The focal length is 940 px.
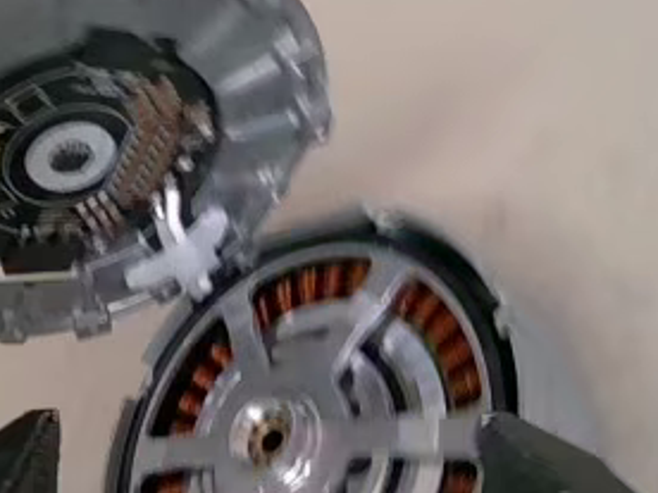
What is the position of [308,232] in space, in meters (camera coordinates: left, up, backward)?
(0.004, 0.003, -0.175)

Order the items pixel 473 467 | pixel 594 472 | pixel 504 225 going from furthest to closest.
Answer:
pixel 504 225, pixel 473 467, pixel 594 472

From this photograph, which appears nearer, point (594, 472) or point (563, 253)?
point (594, 472)

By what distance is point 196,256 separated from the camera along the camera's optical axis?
0.581 ft

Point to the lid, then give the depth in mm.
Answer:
(60, 163), 158 mm

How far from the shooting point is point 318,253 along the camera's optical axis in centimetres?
17.3

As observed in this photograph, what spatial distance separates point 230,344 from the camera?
0.585ft

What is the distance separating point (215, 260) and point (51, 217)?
0.03 meters

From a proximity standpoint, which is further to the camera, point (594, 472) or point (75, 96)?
point (75, 96)

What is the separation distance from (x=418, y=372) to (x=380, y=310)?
14 mm

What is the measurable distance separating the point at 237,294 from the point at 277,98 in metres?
0.04

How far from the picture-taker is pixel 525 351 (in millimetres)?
142

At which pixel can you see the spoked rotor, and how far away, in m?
(306,463), 0.157 m

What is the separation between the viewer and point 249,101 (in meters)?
0.16

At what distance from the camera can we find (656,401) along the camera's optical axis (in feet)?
0.50

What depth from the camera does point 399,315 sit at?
160mm

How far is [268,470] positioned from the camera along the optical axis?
161 millimetres

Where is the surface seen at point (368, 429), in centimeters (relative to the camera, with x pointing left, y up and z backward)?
(-0.6, -3.0, -15.4)
